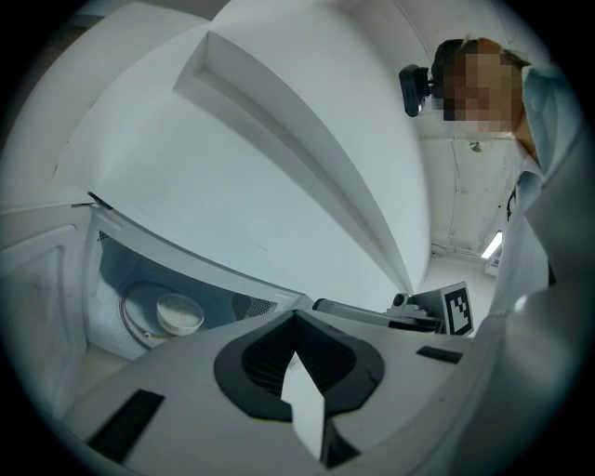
How far away from the viewer does point (378,190) sit? I need it in cm. Tell me briefly.
Answer: Around 60.1 cm.
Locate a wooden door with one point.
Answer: No wooden door in view, so I can't say.
